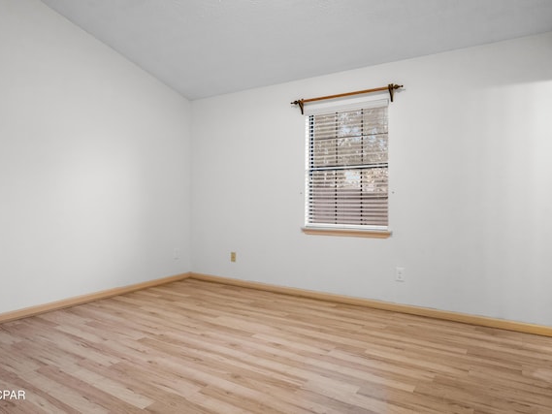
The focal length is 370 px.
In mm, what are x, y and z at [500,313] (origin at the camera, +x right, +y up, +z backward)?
(1753, -836, -2935)

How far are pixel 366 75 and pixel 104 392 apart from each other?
3258mm

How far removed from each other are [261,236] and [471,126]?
2.32 metres

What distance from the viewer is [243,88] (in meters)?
4.28

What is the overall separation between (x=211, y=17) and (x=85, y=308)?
2.85 m

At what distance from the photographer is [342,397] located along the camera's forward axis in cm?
184

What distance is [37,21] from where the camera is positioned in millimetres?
3194

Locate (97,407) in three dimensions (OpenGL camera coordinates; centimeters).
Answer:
(-84, -94, -170)

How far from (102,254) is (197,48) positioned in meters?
2.31

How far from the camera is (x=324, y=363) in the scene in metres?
2.23

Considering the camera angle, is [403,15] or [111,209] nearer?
[403,15]

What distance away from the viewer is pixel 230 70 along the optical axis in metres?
3.96

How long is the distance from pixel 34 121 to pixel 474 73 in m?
3.76

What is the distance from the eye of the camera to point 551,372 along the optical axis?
215 cm

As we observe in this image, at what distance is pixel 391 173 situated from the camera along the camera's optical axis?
3.39 meters

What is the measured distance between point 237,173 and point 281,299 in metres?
1.57

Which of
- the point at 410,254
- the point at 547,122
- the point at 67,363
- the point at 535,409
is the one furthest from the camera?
the point at 410,254

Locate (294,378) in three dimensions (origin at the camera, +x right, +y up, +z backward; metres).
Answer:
(0.10, -0.94, -2.03)

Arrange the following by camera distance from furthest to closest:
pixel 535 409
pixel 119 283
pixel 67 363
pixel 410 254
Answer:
pixel 119 283 > pixel 410 254 > pixel 67 363 > pixel 535 409

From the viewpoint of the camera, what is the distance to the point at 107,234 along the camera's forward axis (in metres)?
3.83

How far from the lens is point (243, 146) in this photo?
433 centimetres

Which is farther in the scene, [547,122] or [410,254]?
[410,254]
